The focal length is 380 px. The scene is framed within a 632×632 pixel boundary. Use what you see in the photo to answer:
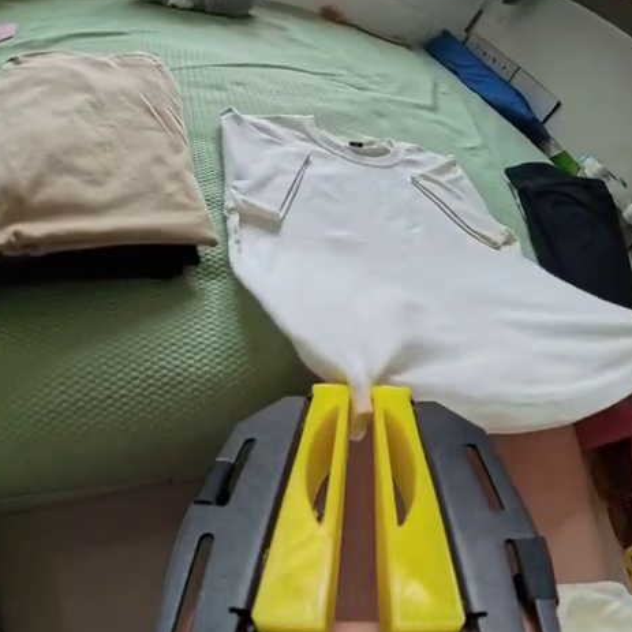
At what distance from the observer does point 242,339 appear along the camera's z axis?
1.314 ft

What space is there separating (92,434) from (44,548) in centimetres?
55.7

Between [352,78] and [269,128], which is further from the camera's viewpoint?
[352,78]

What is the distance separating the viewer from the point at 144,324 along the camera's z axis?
1.219 feet

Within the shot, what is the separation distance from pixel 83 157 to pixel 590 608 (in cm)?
73.1

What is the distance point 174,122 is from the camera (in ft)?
1.487

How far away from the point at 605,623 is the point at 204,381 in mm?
530

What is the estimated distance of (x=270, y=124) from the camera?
2.004 ft

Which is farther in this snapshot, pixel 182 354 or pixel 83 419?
pixel 182 354

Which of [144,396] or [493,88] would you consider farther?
[493,88]

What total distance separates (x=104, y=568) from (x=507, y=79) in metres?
2.365

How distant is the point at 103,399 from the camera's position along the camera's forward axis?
328mm

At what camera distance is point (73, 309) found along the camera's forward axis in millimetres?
350

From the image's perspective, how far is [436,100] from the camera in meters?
1.137

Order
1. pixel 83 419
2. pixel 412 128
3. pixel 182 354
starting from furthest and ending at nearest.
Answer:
pixel 412 128 > pixel 182 354 > pixel 83 419

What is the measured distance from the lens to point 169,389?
0.358 metres

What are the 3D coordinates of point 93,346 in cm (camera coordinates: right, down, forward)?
(-21.4, 1.9, 33.9)

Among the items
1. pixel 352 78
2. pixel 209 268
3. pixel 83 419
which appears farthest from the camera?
pixel 352 78

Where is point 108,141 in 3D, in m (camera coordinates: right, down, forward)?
(-0.226, -0.199, 0.376)

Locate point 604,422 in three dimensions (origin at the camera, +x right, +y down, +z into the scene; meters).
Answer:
(1.010, 0.328, 1.060)

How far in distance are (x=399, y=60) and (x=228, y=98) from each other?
1030 mm

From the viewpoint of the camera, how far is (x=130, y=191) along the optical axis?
369mm

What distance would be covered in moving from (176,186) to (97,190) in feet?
0.289
